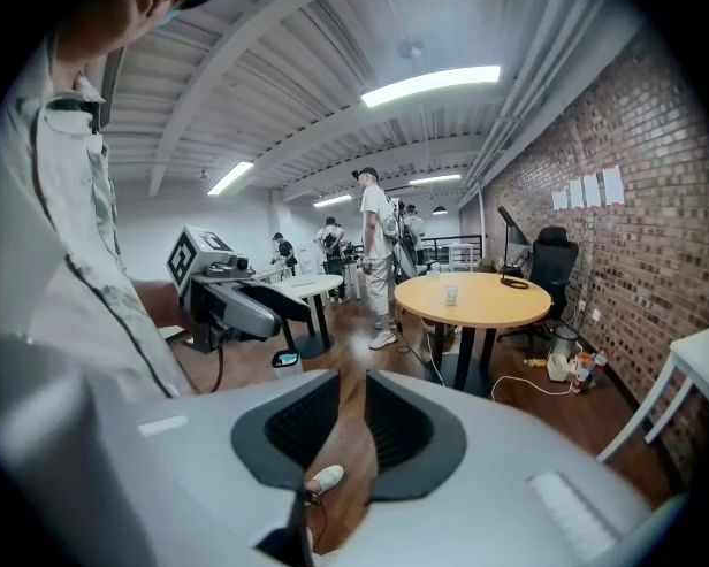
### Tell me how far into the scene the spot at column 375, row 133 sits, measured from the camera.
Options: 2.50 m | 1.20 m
2.50 m

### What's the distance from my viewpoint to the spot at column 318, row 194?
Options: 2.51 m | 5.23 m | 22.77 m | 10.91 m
5.23 m

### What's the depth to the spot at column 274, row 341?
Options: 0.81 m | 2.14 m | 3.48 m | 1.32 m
2.14 m

